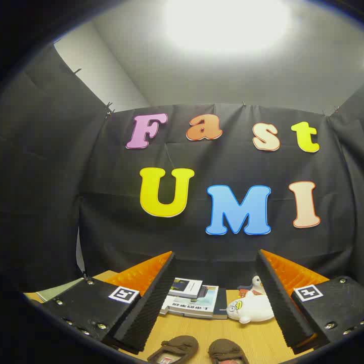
Which is at a greater distance from the camera, the surface at (145,147) or the white plush toy seen at (251,307)? The surface at (145,147)
Check whether the distance from the camera to the surface at (319,151) exceeds 2000 mm. Nope
I'm wondering how far the surface at (248,113) is from the white plush toy seen at (251,307). In mm, please. 1268 mm
Who's farther from the camera here, the surface at (351,132) or the surface at (153,84)? The surface at (153,84)
Estimate the distance from the camera to the surface at (135,284). In mm, please. 90 mm
How much distance separates the camera from the surface at (248,113) in mm? 1025 mm
Say the depth of the surface at (318,108). In mm, please. 1844 mm
